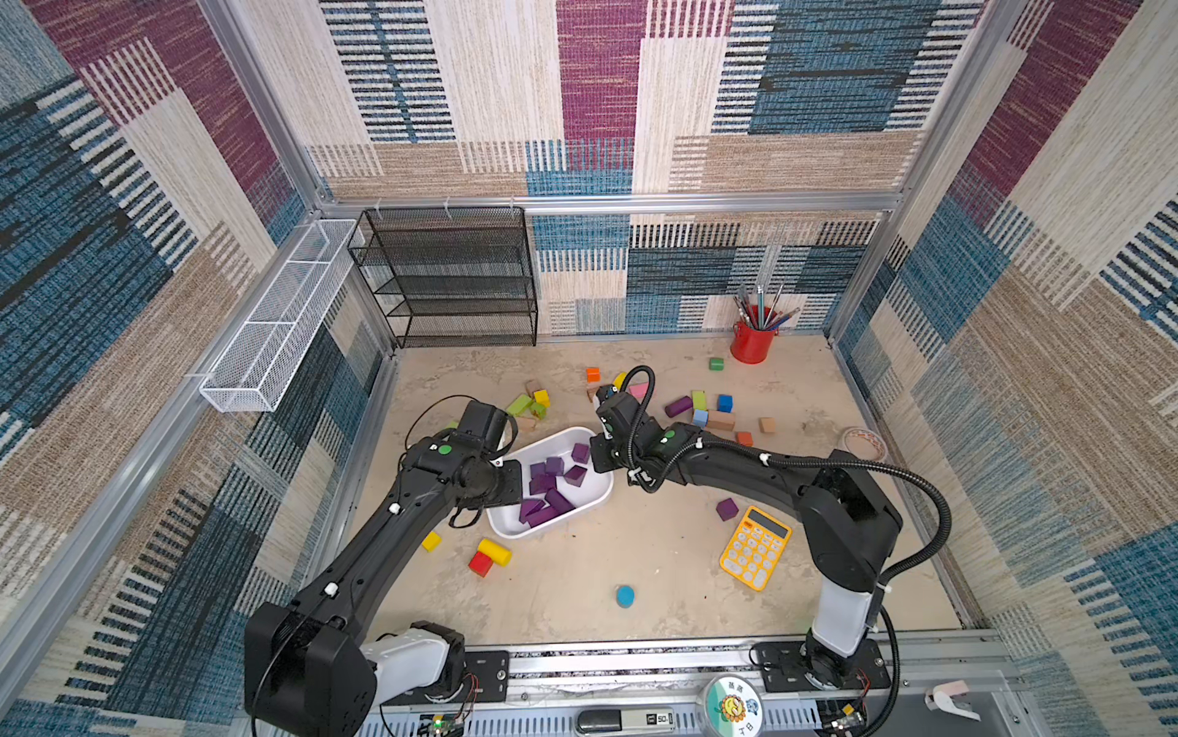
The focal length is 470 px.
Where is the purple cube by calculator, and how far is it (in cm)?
(727, 511), 90.7 cm
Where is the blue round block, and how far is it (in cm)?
(626, 596), 81.3 cm
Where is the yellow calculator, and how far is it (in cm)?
(753, 553), 86.2 cm
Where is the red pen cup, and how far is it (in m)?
(751, 346), 1.168 m
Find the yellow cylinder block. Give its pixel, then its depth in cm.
(503, 556), 85.5 cm
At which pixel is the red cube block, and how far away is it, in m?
(481, 564), 0.859 m
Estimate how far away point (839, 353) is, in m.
1.25
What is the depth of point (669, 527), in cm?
89.4
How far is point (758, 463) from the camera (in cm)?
54.8
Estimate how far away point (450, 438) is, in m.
0.63
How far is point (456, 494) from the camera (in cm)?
55.9
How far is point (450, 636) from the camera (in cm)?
66.0
